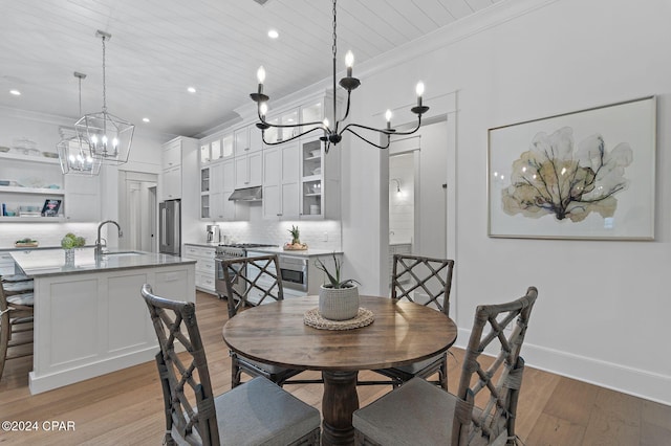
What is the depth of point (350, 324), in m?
1.540
